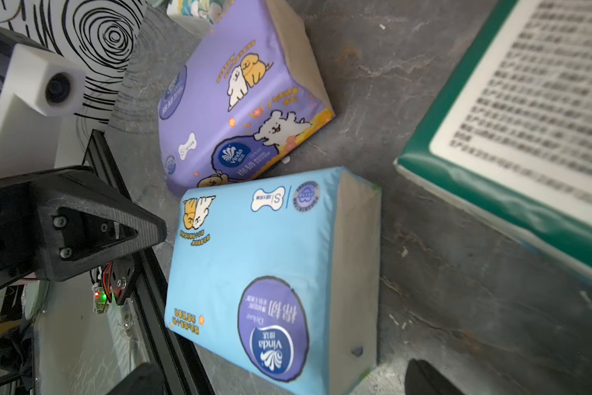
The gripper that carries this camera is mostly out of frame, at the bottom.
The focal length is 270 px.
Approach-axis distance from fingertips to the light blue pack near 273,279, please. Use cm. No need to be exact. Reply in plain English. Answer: In the gripper's forward direction, the gap from the tips to the light blue pack near 273,279 measures 4 cm.
